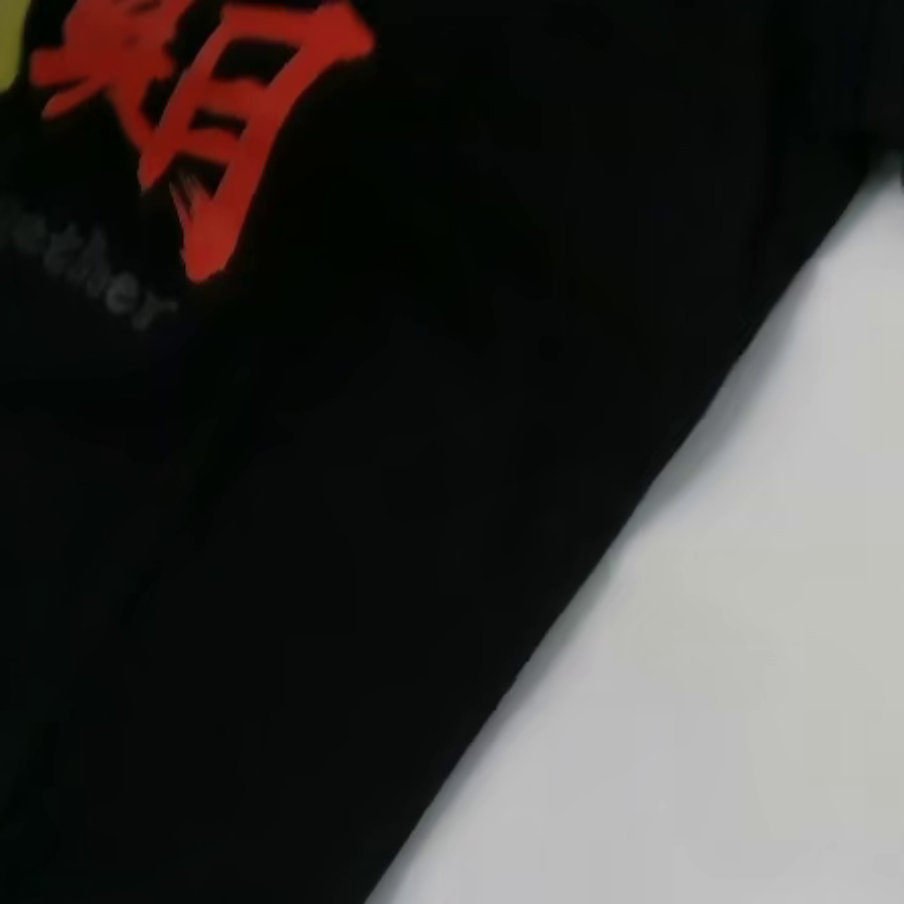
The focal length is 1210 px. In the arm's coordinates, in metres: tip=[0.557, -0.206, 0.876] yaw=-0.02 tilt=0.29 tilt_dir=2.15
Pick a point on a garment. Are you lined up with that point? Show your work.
Garment: at (220, 414)
Going straight down, the gripper lands at: (546, 464)
Offset right in the image ≈ -0.074 m
Offset up in the image ≈ 0.010 m
Image right, in the arm's axes = (cos(yaw), sin(yaw)) = (cos(-0.02), sin(-0.02)) = (1.000, -0.020)
Image up, in the arm's axes = (-sin(yaw), cos(yaw)) = (0.020, 1.000)
Move = offset right · image right + offset up · image up = -0.074 · (1.000, -0.020) + 0.010 · (0.020, 1.000) = (-0.074, 0.011) m
New position = tip + move = (0.557, -0.206) + (-0.074, 0.011) = (0.483, -0.195) m
Length of the move = √((-0.074)² + 0.011²) = 0.075 m
Lined up (within 0.02 m)? 0.075 ≥ 0.02, so no
